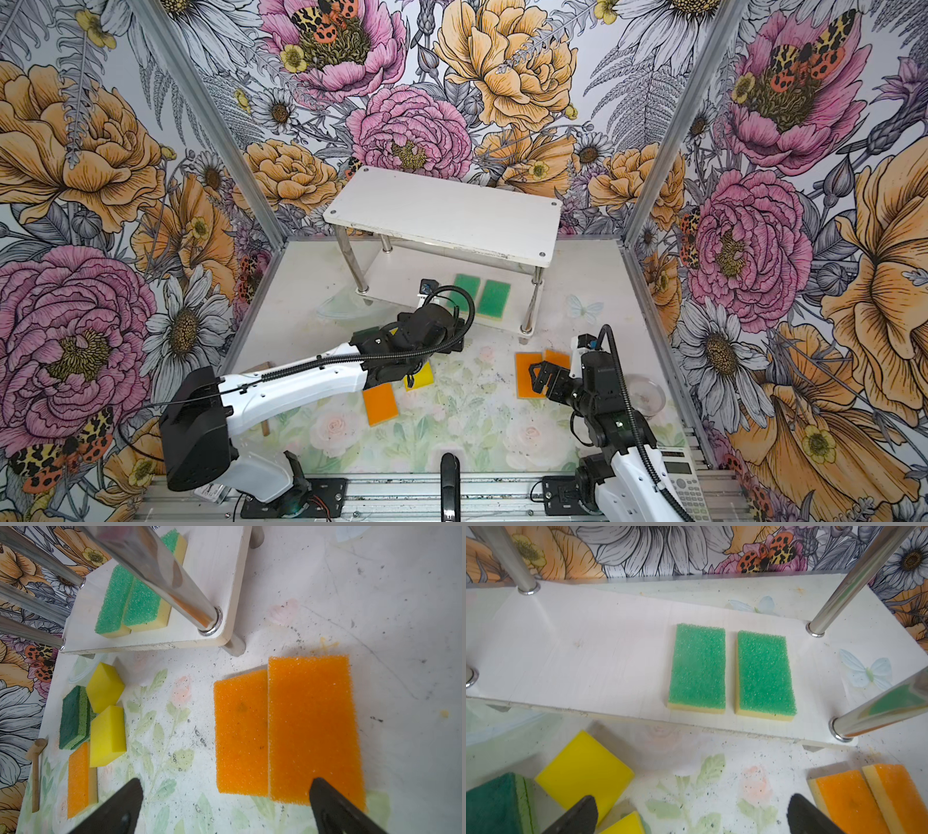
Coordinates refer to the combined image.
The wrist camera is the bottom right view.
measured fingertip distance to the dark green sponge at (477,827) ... 24.0 centimeters
